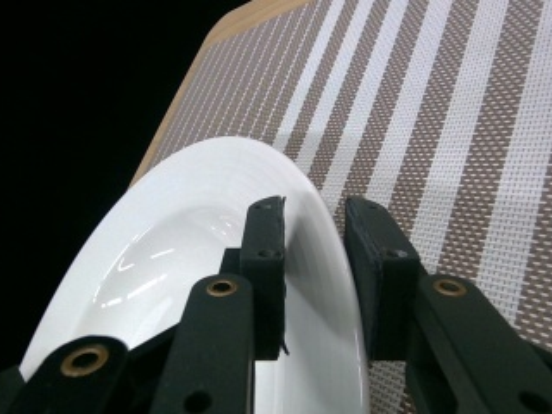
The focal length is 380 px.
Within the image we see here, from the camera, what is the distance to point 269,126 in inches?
8.13

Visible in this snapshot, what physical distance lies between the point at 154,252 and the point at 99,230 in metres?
0.04

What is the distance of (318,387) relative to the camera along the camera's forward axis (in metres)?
0.07

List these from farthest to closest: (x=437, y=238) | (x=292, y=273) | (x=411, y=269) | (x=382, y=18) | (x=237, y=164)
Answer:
1. (x=382, y=18)
2. (x=237, y=164)
3. (x=437, y=238)
4. (x=292, y=273)
5. (x=411, y=269)

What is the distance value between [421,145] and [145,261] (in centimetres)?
14.5

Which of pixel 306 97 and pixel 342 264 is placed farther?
pixel 306 97

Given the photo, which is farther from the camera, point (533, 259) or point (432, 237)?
point (432, 237)

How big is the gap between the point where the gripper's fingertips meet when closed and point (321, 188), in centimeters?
5.0

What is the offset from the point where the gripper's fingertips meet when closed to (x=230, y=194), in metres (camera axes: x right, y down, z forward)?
(-0.029, -0.011, 0.035)

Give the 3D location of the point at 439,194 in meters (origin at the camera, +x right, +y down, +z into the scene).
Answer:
(0.053, -0.004, 0.121)

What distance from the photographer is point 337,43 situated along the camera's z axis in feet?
0.64

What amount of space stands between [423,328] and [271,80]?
19.2cm

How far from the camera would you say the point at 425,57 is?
0.15 metres

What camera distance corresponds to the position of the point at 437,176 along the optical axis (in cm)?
12.4

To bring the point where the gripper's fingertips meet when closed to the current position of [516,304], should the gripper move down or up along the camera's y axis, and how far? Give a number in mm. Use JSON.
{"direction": "down", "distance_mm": 18}

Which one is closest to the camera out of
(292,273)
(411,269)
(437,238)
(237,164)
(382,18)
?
(411,269)

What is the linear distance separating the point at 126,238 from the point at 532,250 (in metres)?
0.18

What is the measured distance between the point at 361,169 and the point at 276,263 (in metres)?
0.09

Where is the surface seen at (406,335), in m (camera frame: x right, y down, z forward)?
(0.026, 0.025, 0.073)

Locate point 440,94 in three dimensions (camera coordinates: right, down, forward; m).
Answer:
(0.061, -0.042, 0.137)

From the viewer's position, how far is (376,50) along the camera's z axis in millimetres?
171

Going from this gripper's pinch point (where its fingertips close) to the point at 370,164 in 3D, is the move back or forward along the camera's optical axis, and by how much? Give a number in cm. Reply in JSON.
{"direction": "forward", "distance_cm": 3.4}

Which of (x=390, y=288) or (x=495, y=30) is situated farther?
(x=495, y=30)

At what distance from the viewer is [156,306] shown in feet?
0.63

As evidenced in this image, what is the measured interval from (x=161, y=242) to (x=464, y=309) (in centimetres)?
15.6

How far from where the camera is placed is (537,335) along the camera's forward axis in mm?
88

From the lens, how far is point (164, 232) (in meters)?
0.19
